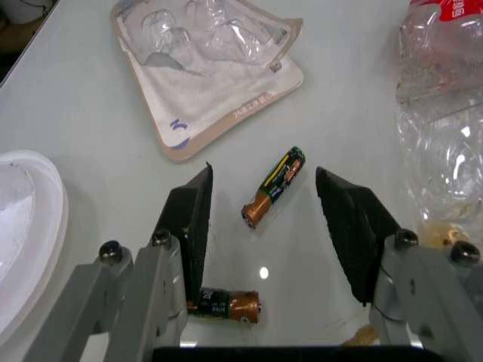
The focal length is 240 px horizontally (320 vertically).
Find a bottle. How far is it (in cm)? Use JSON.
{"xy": [444, 113], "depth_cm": 13.8}
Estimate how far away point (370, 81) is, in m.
0.163
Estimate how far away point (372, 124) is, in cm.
14.7
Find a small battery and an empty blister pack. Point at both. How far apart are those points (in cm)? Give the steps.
Small battery: at (272, 188), depth ~ 12.8 cm
Empty blister pack: at (207, 72), depth ~ 18.1 cm
Gap in the image plane ~ 7.6 cm
Depth gap = 18.1 - 12.8 = 5.3 cm
Distance = sqrt(gap in the image plane**2 + depth gap**2) = sqrt(7.6**2 + 5.3**2) = 9.3 cm
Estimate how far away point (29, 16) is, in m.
1.911
